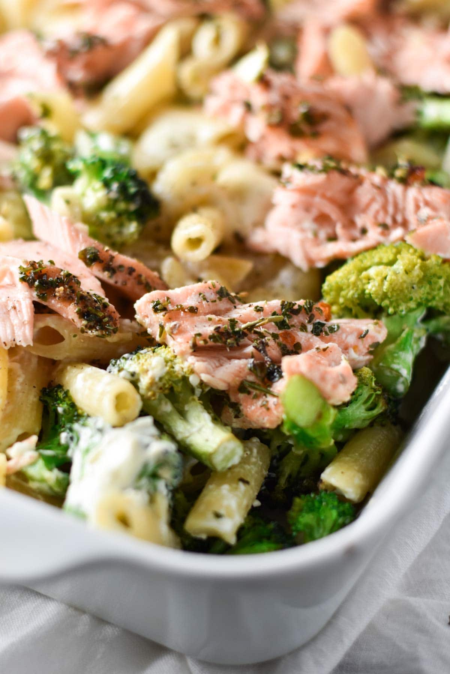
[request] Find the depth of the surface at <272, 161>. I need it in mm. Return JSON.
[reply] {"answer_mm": 368}
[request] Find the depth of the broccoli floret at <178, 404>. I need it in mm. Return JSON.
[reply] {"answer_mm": 269}
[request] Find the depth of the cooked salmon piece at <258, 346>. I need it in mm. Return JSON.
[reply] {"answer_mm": 274}
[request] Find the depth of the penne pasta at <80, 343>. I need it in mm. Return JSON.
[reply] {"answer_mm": 287}
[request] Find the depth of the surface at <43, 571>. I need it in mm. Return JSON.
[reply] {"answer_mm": 224}
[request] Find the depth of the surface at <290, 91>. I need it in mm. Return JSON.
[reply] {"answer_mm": 374}
